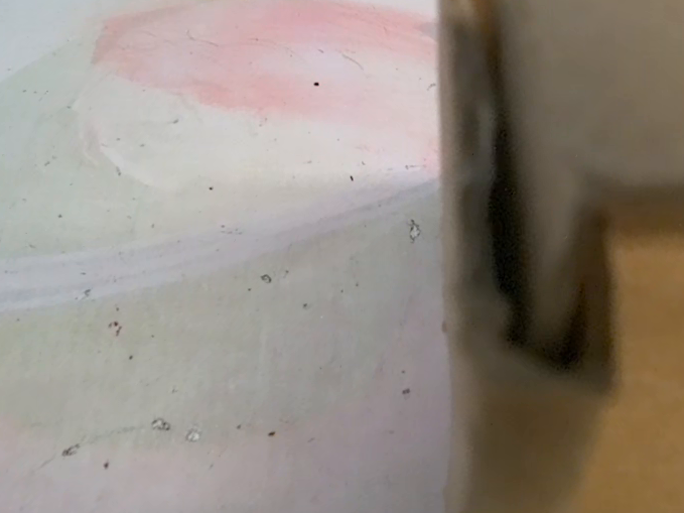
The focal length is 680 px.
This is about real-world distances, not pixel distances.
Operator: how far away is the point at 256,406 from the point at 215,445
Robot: Approx. 13 mm.
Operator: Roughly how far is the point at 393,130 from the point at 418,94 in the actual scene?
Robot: Approx. 21 mm.
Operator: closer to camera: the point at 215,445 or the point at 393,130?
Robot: The point at 215,445.
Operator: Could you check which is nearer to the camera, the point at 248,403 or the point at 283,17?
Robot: The point at 248,403.
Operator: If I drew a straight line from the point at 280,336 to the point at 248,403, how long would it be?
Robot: Approx. 21 mm.
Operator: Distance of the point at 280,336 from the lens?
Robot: Approx. 202 mm.
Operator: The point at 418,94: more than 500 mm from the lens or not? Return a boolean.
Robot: False
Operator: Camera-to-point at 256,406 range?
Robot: Approx. 189 mm.
